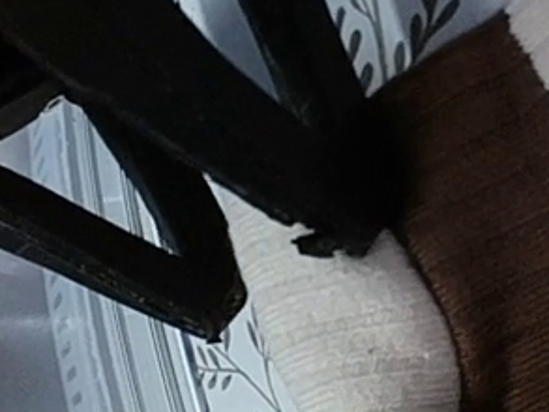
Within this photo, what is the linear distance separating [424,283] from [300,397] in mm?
25

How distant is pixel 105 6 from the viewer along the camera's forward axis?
66 millimetres

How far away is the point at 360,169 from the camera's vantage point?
92 millimetres

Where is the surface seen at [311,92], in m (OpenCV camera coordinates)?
(0.005, -0.016, 0.092)

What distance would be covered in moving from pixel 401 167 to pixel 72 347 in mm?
205

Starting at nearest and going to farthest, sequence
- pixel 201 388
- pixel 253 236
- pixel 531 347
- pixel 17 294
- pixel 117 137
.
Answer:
1. pixel 531 347
2. pixel 253 236
3. pixel 117 137
4. pixel 201 388
5. pixel 17 294

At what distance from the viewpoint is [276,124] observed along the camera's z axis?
0.266ft

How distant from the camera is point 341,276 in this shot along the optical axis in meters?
0.093

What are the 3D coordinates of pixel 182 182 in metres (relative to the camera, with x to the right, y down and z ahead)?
(-0.019, -0.005, 0.129)

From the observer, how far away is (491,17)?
9.0 centimetres

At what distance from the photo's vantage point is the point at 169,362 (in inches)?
7.26

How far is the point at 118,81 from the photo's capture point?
2.81 inches

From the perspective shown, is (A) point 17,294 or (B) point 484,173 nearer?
(B) point 484,173

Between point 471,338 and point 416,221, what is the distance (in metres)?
0.020

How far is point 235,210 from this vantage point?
0.110 metres

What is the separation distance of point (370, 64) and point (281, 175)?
44 millimetres

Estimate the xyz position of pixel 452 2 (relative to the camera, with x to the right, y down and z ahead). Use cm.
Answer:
(2.9, -3.3, 9.8)

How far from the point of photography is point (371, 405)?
84 millimetres

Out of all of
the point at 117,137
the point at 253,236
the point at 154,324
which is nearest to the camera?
the point at 253,236

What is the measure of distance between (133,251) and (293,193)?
45 mm

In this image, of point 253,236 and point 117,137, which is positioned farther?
point 117,137

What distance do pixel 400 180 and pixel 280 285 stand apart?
25 millimetres

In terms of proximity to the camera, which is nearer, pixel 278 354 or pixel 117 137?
pixel 278 354
